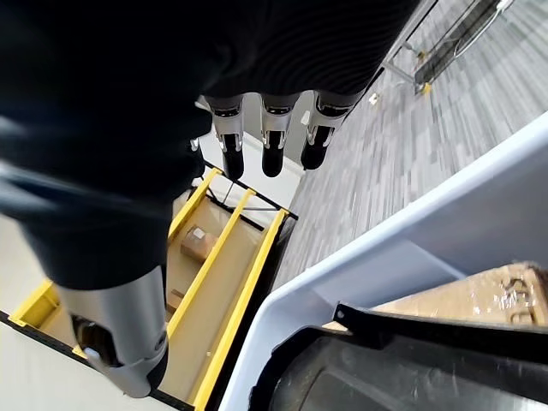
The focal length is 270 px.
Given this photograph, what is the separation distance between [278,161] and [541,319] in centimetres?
15.6

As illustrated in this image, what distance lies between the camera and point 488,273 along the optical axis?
155 mm

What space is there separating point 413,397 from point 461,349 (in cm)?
3.2

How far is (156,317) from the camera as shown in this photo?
0.075m

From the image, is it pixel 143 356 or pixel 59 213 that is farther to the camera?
pixel 143 356

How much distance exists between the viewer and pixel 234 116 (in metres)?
0.150

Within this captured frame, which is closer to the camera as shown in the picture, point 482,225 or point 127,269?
point 127,269

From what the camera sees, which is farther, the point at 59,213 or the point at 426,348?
the point at 426,348

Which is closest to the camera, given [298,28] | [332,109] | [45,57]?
[45,57]

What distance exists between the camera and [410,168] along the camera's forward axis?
1.448 metres

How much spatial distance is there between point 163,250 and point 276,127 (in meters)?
0.111

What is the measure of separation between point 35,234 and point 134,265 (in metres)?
0.020

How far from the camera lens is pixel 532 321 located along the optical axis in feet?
0.384

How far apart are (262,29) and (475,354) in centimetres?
15.0

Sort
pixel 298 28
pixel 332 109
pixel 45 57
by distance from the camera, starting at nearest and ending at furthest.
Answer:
pixel 45 57, pixel 298 28, pixel 332 109

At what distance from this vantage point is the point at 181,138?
0.203 feet

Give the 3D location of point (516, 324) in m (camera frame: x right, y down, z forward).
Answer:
(0.103, 0.043, 0.109)

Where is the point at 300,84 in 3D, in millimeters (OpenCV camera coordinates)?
(14, -46, 92)

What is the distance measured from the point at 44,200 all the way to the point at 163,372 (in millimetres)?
65

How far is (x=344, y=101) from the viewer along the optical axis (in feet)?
0.391

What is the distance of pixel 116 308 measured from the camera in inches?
2.50

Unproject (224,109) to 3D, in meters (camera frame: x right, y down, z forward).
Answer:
(-0.017, -0.052, 0.129)

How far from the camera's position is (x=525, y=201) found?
140 mm
